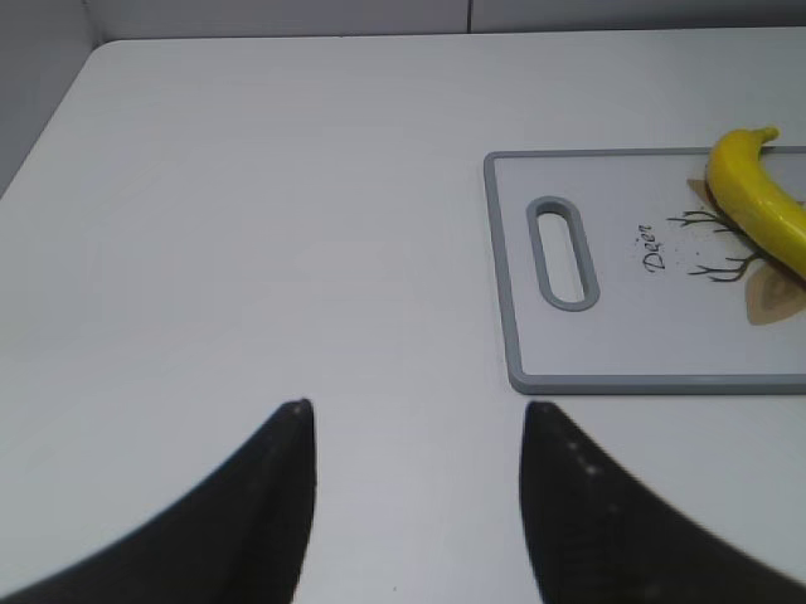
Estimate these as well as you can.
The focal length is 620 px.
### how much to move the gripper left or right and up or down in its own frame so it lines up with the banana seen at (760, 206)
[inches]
right 9.3 and down 1.1

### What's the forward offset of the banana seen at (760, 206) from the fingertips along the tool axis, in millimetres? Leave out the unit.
317

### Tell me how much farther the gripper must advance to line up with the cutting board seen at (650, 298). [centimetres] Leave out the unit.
28.6

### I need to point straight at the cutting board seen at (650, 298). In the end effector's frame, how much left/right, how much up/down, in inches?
right 6.3 and down 3.3

